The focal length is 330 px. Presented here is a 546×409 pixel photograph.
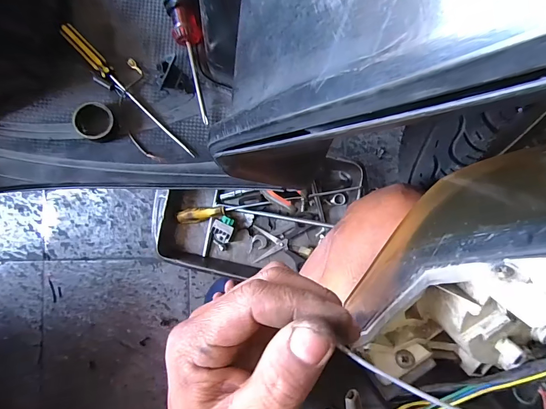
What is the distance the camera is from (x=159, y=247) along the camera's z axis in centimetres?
58.4

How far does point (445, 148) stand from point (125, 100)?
323mm

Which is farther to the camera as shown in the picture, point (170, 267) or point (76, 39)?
point (170, 267)

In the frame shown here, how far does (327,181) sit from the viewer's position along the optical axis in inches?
23.57

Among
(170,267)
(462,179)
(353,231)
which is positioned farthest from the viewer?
(170,267)

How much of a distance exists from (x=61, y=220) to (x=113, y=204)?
11.1 centimetres

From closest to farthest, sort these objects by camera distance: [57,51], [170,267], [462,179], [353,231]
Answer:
1. [462,179]
2. [353,231]
3. [57,51]
4. [170,267]

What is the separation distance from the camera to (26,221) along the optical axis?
2.166ft

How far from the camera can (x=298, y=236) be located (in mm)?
599

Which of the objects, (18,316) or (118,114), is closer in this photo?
(118,114)

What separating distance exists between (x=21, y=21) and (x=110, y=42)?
3.04 inches

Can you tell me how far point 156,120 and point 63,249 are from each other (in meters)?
0.44

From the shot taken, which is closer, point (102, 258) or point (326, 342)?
point (326, 342)

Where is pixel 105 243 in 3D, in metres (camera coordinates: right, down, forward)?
(-0.326, 0.075, 0.642)

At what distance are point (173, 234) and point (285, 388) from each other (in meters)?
0.51

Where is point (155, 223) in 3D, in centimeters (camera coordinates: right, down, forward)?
(-21.1, 3.4, 59.0)

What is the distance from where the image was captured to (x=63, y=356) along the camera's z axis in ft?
2.16

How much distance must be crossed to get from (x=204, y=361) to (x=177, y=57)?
312mm

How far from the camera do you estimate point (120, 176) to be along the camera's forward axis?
0.36m

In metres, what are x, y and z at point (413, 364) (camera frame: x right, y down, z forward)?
(0.090, 0.102, 0.210)

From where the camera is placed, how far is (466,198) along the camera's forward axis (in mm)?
198

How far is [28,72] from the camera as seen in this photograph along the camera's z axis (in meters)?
0.34

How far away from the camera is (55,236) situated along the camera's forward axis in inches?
25.59
